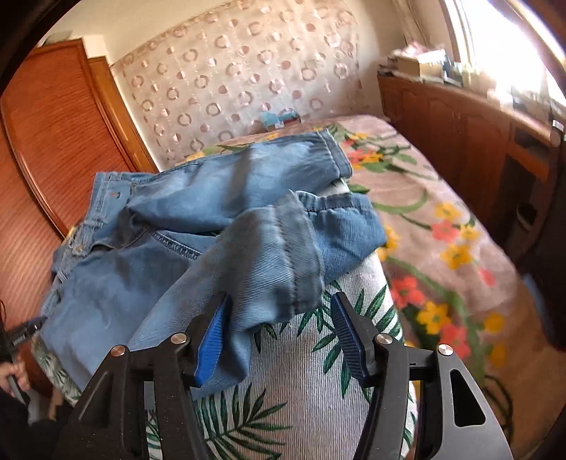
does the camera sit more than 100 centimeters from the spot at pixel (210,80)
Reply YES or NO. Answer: YES
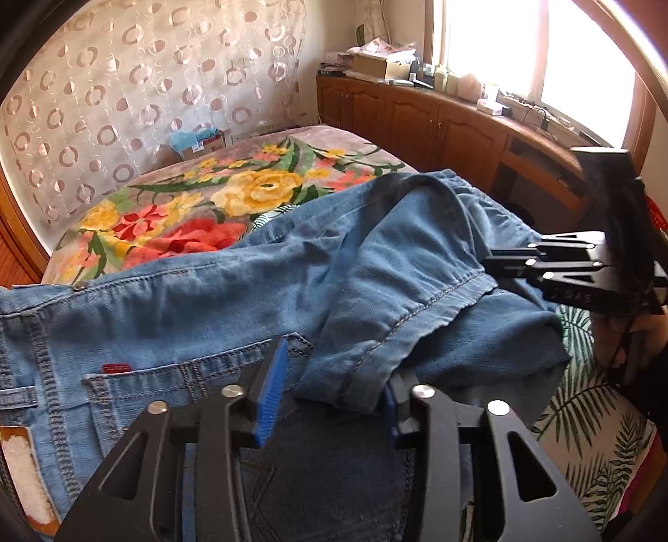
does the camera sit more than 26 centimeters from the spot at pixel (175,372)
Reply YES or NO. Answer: NO
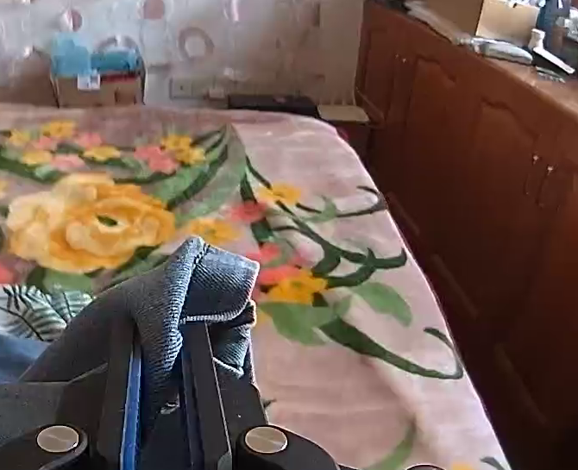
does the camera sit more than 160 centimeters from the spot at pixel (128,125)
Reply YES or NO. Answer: NO
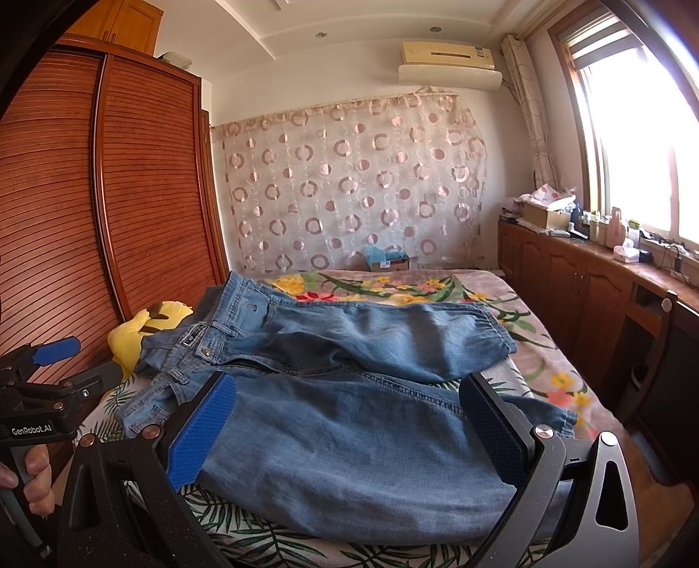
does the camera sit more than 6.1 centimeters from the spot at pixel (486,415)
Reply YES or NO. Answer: YES
